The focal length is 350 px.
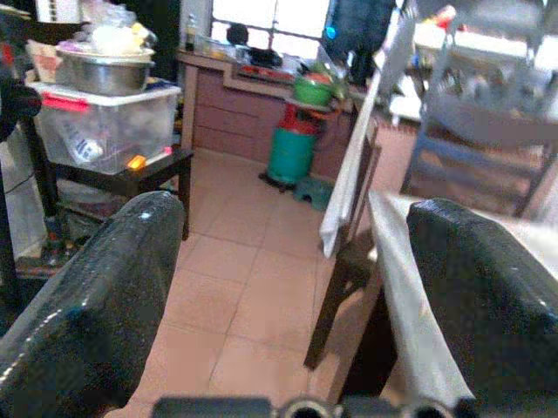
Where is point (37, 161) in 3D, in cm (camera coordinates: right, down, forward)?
(-74.8, -13.5, 110.0)

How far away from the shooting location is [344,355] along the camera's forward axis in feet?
1.854

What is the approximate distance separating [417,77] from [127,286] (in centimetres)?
118.1

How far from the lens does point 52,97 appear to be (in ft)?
3.278

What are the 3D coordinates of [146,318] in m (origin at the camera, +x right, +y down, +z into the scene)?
(-0.027, 0.023, 0.073)

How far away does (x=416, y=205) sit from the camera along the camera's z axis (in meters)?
0.101

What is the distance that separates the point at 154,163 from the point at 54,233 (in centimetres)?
43.1

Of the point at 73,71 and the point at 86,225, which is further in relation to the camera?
the point at 86,225

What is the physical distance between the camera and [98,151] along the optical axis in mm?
1067

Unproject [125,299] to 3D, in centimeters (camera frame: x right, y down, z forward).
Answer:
(-2.8, 1.7, 6.4)

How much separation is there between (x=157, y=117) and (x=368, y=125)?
0.741m

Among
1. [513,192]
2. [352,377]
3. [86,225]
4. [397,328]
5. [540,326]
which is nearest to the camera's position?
[540,326]

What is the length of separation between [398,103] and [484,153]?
11.34 inches

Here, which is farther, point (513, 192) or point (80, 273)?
point (513, 192)

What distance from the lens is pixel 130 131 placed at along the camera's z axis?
1105mm

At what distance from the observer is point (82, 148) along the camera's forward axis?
1071 mm

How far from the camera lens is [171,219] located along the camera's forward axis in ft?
0.282

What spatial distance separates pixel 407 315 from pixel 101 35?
3.599 feet

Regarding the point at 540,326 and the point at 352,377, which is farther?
the point at 352,377

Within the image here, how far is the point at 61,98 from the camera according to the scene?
0.995 metres

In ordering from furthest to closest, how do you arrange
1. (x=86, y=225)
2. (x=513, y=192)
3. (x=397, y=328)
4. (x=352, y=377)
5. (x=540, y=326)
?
(x=86, y=225), (x=513, y=192), (x=352, y=377), (x=397, y=328), (x=540, y=326)

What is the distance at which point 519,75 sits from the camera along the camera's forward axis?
108.8 centimetres

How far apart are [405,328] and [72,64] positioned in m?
1.129
